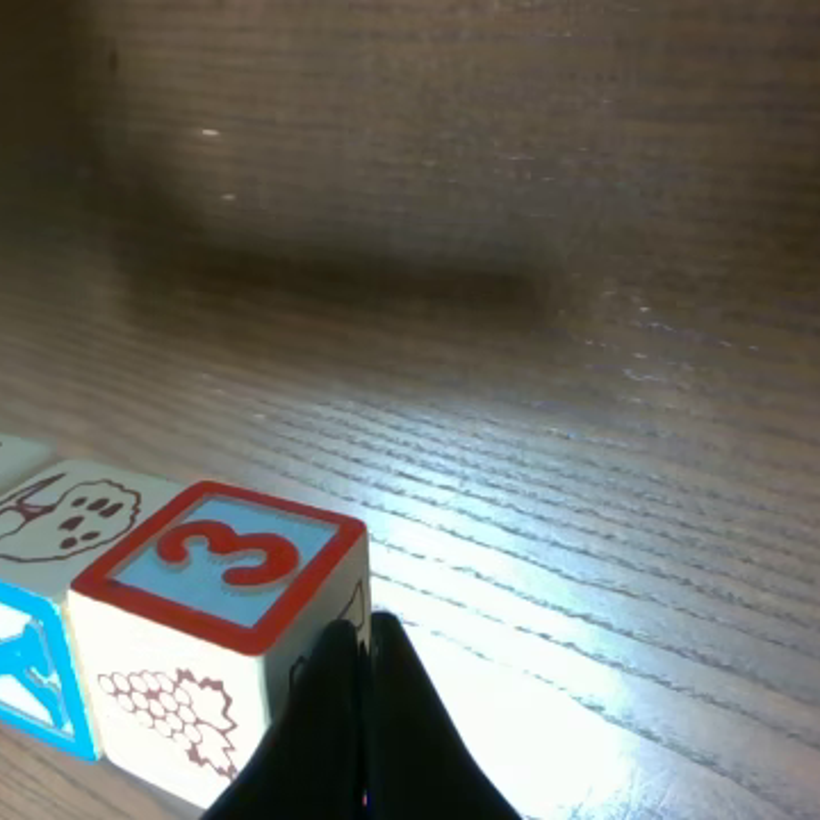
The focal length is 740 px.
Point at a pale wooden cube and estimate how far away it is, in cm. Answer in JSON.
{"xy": [208, 600], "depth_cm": 9.3}
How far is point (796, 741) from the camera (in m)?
0.16
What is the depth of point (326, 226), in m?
0.18
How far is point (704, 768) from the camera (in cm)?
16.5
